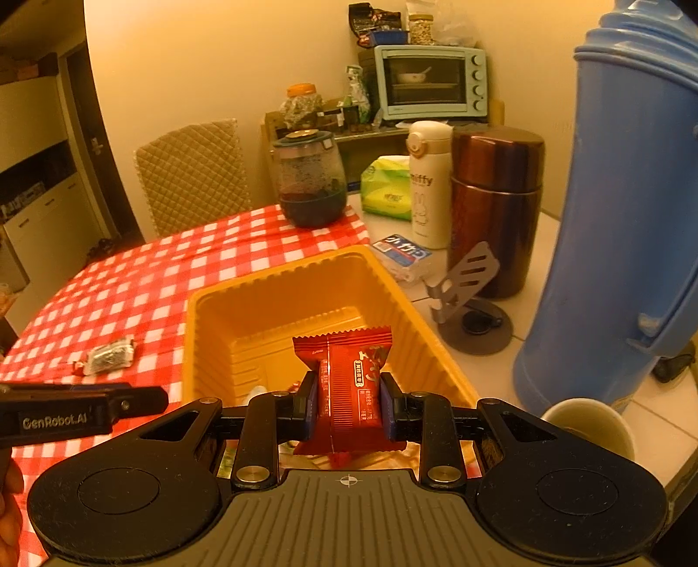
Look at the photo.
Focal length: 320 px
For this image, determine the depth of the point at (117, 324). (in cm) Its depth is about 41.9 cm.
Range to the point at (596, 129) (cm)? Roughly 12.4 cm.
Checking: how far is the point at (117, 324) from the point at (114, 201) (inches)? Roughly 119.1 in.
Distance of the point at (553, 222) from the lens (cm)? Looks like 50.5 cm.
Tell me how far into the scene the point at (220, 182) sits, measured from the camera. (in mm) 1098 mm from the camera.
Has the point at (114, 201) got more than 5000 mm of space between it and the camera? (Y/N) N
